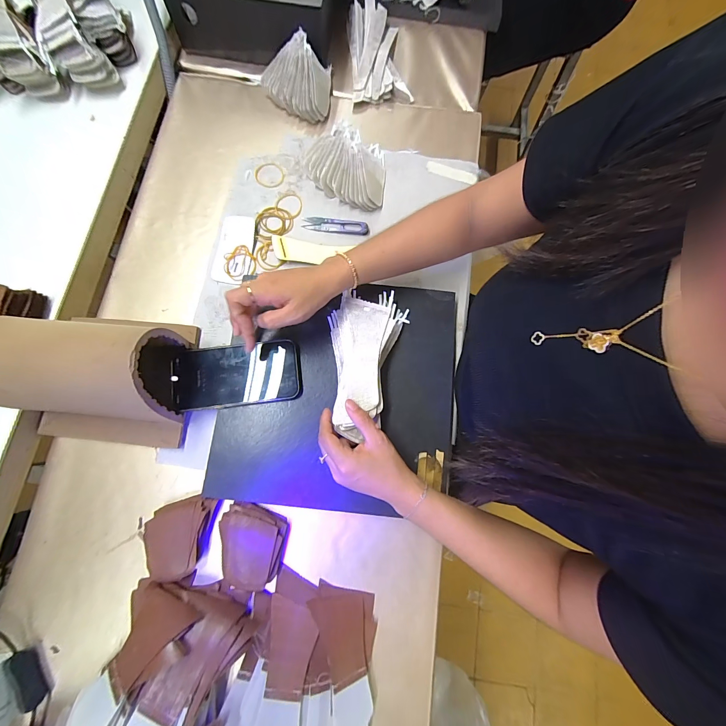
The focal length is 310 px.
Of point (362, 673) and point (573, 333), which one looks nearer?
point (573, 333)

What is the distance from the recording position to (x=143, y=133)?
0.49m

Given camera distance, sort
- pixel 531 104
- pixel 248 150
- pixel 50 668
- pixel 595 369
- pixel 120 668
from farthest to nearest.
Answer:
pixel 531 104
pixel 248 150
pixel 50 668
pixel 120 668
pixel 595 369

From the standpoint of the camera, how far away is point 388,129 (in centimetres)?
53.5

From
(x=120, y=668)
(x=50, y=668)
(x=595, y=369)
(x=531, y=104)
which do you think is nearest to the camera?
(x=595, y=369)

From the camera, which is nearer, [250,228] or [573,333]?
[573,333]

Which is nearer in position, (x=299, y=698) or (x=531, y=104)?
(x=299, y=698)

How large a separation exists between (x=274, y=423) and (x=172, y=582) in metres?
0.22

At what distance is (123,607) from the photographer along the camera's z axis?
1.234 feet

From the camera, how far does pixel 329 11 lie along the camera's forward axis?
544mm

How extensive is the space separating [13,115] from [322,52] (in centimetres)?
49.4

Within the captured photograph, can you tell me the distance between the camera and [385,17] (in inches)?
21.80

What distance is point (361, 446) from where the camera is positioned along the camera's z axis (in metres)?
0.35

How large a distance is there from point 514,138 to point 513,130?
3.2cm

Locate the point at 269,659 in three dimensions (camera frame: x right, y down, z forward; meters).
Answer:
(-0.108, 0.343, 0.360)

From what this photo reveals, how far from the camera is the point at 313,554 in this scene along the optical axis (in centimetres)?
39.5

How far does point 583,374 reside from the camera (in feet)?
0.67

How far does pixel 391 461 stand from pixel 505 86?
6.297ft

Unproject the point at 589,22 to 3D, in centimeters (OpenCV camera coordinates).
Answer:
(56.5, -84.9, 77.8)

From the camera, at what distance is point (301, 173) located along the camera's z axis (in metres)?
0.50

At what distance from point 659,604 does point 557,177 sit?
0.28 meters

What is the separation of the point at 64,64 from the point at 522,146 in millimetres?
1343

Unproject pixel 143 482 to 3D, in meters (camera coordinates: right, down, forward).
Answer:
(-0.287, 0.157, 0.408)
